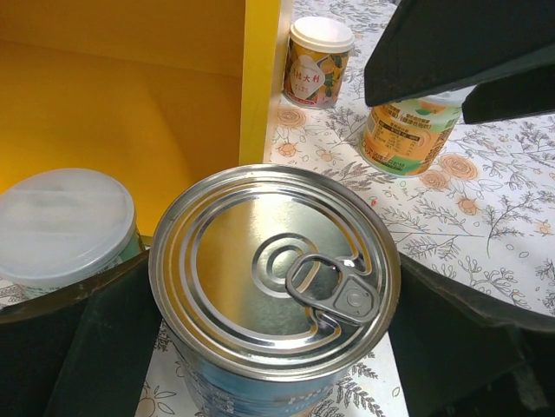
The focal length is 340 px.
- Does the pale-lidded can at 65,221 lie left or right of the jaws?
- Left
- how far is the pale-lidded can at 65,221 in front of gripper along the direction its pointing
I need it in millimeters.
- 19 millimeters
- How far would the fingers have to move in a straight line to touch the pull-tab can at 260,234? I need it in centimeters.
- 3.0 centimeters
